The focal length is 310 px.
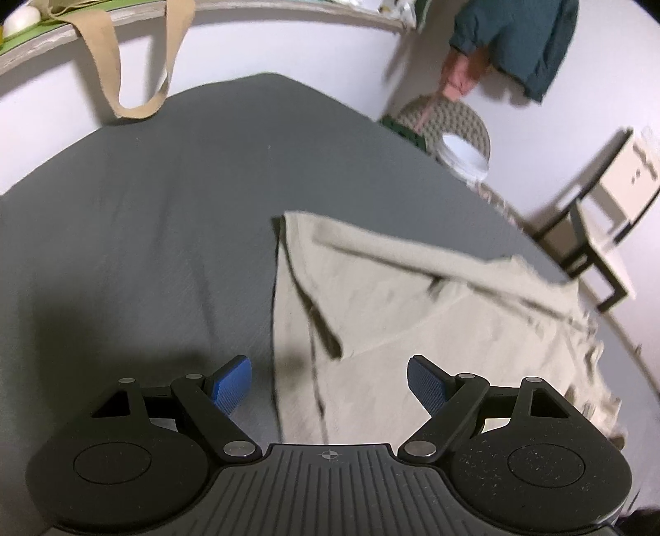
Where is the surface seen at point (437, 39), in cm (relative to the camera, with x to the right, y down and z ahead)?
(49.1, -117.3, 102.1)

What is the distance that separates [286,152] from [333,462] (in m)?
0.368

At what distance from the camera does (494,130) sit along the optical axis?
4.259 feet

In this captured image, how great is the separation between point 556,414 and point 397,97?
1.689 metres

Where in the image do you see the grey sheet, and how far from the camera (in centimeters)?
(164, 205), 26.2 centimeters

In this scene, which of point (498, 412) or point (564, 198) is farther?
point (564, 198)

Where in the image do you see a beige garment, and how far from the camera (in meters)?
(412,330), 0.281 meters

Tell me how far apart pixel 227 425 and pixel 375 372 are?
0.620ft

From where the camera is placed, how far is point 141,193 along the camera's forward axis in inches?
10.22

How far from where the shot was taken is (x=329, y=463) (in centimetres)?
6.2

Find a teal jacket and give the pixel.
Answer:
[515,37]

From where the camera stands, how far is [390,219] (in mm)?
352

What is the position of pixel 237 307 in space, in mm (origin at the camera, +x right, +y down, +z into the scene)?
(-71, 7, 240)

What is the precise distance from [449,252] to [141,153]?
372 mm

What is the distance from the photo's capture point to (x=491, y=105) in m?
1.217

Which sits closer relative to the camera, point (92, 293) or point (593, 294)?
point (92, 293)

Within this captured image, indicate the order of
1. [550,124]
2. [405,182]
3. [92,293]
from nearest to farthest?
[92,293], [405,182], [550,124]

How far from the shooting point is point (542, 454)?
0.054m

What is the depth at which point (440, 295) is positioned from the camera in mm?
313

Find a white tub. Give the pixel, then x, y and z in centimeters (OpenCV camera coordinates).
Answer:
[461, 152], at (56.2, -61.9, 116.1)

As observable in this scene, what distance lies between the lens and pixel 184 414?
0.078 m

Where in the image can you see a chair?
(597, 247)
